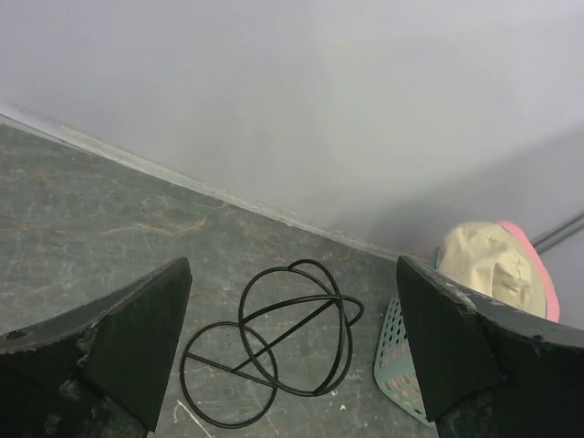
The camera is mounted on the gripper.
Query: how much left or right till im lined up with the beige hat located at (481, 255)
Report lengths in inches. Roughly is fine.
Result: 10 in to the right.
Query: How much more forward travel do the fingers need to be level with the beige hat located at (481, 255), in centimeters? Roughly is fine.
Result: 19 cm.
